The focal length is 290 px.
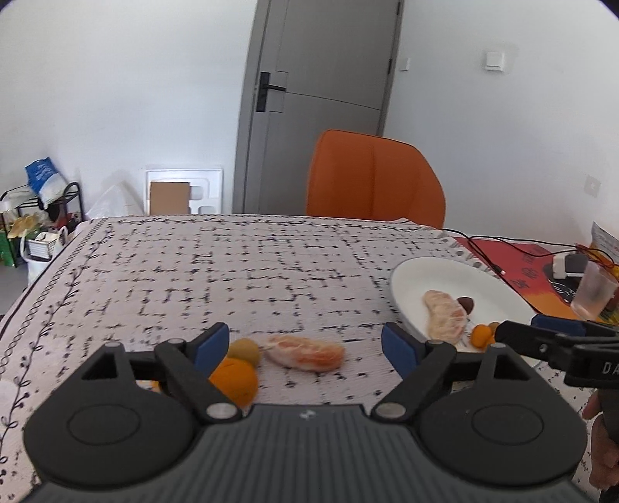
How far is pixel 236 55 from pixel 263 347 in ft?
5.187

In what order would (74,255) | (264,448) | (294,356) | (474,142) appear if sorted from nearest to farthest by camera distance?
(264,448) < (294,356) < (74,255) < (474,142)

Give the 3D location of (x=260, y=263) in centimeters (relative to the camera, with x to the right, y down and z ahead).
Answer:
(-5.8, 0.6, 35.1)

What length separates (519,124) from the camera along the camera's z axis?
741 millimetres

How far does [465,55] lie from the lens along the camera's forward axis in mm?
902

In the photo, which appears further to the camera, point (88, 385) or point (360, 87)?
point (360, 87)

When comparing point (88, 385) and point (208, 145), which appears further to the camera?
point (208, 145)

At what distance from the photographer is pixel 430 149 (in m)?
1.256

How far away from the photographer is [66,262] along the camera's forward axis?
278 mm

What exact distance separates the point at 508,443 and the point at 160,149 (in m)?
1.734

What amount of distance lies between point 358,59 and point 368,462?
183.0 centimetres

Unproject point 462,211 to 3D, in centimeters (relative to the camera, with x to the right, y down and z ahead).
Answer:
(65.8, -20.0, 108.6)

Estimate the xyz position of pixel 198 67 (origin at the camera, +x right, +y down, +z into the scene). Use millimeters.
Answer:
(-590, -1034, 1222)

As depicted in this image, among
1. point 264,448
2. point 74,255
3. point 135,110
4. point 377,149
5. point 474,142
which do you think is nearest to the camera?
point 264,448

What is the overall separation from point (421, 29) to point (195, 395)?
1814mm

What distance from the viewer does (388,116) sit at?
158.0 cm

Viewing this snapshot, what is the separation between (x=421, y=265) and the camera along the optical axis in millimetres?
344

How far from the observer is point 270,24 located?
1.171 m

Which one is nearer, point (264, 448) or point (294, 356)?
point (264, 448)

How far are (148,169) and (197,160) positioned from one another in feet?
0.982

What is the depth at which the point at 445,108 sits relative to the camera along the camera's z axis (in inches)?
43.46

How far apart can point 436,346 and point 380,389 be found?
0.139 meters

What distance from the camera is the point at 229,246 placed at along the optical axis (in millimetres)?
378
